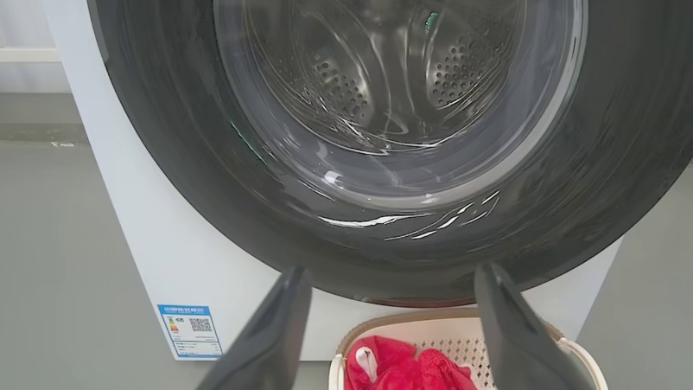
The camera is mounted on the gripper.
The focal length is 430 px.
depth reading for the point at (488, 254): 42.2 cm
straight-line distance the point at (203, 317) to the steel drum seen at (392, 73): 40.3 cm
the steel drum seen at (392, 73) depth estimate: 42.4 cm
